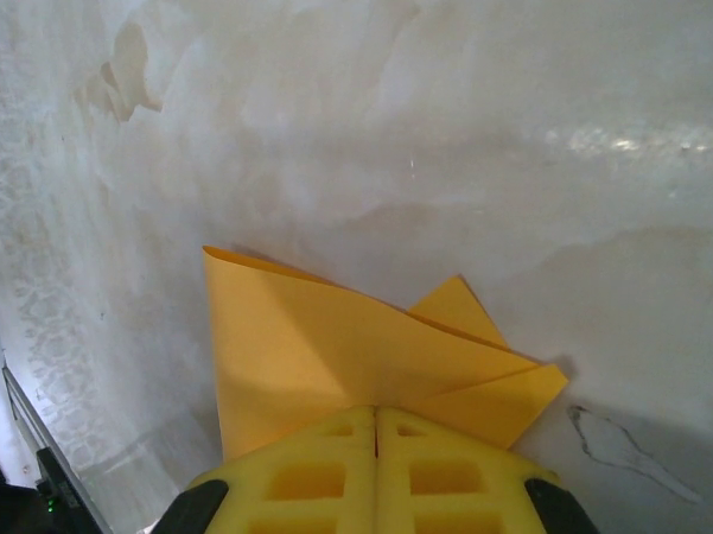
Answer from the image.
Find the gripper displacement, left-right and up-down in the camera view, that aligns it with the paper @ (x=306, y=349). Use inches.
Left by 0.6 inches, up by 0.4 inches.

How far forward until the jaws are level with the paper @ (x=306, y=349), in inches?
About 0.5 inches.

